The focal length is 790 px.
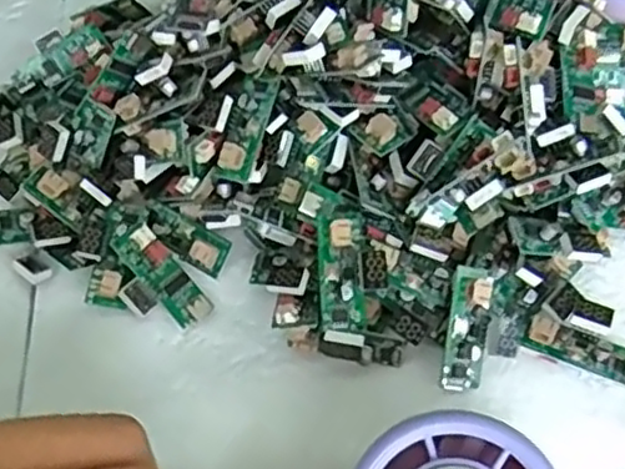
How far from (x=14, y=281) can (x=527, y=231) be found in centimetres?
18.2

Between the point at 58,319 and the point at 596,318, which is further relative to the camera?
the point at 58,319

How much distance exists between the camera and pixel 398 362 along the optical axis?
0.855 feet

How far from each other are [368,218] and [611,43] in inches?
4.58

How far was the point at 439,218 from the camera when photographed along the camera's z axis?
26.4 centimetres

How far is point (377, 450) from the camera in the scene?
0.198m

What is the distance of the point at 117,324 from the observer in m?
0.276

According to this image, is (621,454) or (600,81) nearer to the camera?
(621,454)

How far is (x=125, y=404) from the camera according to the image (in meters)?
0.265

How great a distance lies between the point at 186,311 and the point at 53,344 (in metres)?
0.049

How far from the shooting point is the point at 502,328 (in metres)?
0.263

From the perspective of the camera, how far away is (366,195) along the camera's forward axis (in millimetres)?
267

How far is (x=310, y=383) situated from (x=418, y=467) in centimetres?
7.2

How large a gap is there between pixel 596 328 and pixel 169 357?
142 mm

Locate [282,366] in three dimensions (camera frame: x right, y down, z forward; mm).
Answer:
(-10, 44, 265)

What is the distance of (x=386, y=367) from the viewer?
26.1 cm

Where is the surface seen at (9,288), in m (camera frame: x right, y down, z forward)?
(-0.109, 0.020, 0.288)

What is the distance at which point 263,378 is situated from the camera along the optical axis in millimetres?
263

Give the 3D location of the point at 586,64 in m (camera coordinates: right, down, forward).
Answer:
(0.097, -0.060, 0.276)
